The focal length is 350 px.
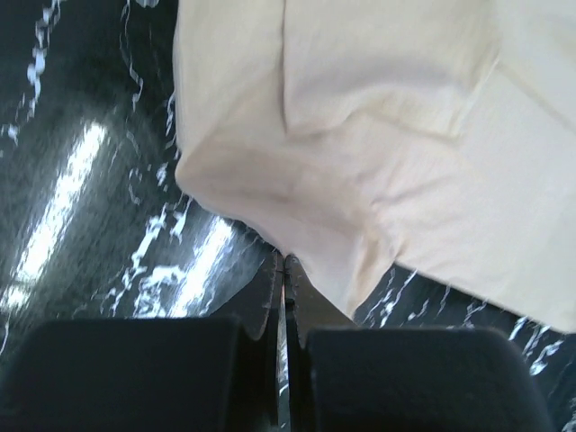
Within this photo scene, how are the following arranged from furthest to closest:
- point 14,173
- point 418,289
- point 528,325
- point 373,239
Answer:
point 528,325
point 418,289
point 373,239
point 14,173

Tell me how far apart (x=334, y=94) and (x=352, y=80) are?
0.062ft

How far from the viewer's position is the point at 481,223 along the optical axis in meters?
0.352

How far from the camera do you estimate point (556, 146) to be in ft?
1.197

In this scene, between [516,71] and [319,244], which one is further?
[516,71]

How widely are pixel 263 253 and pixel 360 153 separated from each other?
11.4cm

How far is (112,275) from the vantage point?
247 mm

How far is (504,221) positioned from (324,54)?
0.255 meters

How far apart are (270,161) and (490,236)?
0.821 feet

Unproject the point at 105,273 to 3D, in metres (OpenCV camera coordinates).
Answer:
(-0.129, 0.038, 0.245)

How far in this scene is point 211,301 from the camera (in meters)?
0.276

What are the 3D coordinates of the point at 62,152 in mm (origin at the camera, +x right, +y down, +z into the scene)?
(-145, -43, 221)

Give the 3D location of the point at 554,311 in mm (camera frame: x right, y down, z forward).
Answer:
(325, 113, 425)

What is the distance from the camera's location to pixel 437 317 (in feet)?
1.186

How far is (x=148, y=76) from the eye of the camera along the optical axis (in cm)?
22.8

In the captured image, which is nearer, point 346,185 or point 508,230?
point 346,185

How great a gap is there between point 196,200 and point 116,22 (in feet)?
0.401

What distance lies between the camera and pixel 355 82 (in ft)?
0.904

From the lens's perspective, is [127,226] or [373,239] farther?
[373,239]

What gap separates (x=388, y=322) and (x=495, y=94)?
23.8 centimetres

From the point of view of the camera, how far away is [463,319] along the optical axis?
1.229 ft

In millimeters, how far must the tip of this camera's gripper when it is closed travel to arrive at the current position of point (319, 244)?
134

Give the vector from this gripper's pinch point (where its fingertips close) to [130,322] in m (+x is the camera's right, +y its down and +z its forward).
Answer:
(-0.013, -0.009, -0.116)

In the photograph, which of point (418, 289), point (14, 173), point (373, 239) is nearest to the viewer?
point (14, 173)

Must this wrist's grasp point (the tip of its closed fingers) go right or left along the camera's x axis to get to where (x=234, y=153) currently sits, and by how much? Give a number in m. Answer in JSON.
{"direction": "left", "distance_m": 0.038}

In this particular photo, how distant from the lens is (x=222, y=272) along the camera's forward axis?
27.4 centimetres

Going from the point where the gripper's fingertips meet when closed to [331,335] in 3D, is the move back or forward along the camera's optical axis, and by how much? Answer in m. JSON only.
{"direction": "back", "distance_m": 0.116}
